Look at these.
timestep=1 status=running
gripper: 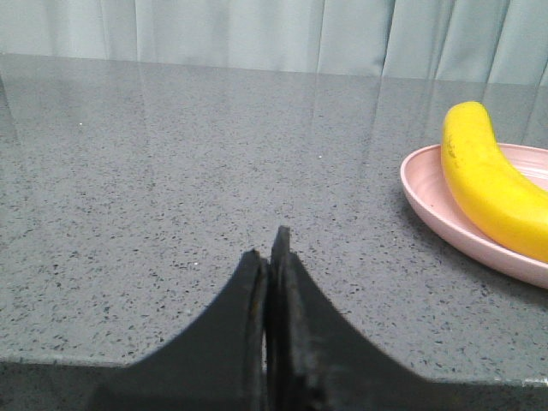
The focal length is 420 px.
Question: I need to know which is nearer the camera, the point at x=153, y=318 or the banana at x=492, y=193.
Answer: The point at x=153, y=318

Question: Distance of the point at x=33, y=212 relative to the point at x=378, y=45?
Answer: 24.3 in

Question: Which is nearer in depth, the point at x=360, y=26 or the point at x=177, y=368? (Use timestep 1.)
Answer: The point at x=177, y=368

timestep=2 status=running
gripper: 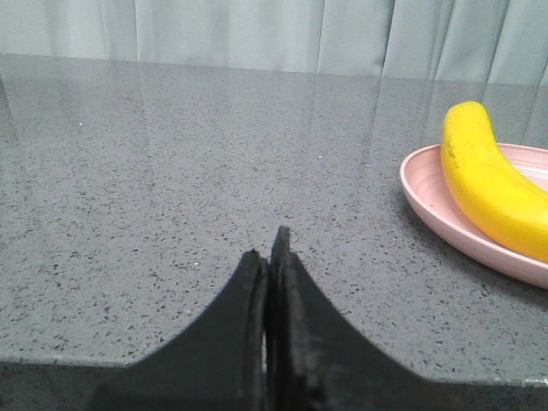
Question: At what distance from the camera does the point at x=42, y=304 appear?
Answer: 8.1 in

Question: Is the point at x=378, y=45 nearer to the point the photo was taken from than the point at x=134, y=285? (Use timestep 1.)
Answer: No

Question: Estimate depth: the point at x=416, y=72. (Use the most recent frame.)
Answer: 29.4 in

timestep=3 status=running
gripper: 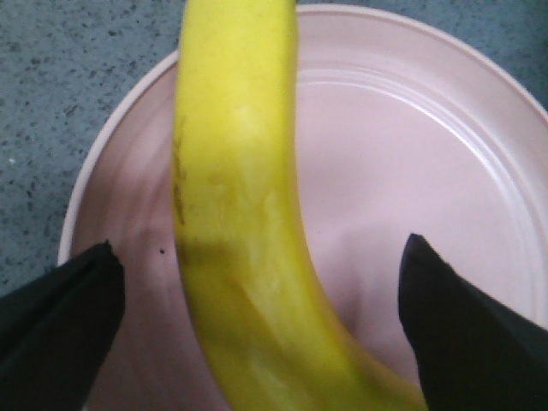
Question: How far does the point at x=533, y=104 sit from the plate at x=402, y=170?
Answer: 2.2 in

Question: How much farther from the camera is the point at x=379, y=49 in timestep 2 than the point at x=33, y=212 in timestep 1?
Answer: 17.7 in

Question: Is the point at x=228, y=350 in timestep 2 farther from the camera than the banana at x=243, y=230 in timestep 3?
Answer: No

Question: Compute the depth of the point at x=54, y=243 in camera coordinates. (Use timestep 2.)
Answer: 9.8 in

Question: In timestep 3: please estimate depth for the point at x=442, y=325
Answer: 3.5 in

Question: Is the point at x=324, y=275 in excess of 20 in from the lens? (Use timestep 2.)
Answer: No

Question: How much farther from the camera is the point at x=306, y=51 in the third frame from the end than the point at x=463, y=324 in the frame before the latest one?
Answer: 20.6 in

